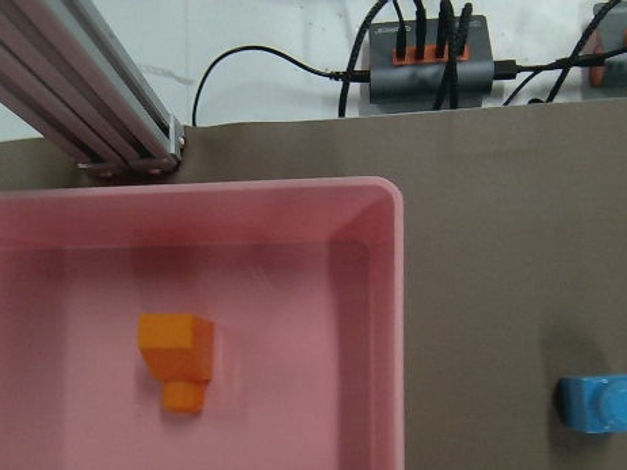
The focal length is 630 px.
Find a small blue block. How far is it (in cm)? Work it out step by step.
Position in the image: (604, 402)
Edges: (605, 375), (608, 432)
Apparent size = √((608 − 605)² + (432 − 375)²) = 57 px
Actual size ≈ 3.1 cm
Depth = focal length × actual size ÷ apparent size = 630 × 3.1 ÷ 57 = 34.3 cm
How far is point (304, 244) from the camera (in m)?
0.407
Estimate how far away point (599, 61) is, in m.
0.470
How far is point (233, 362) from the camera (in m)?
0.407
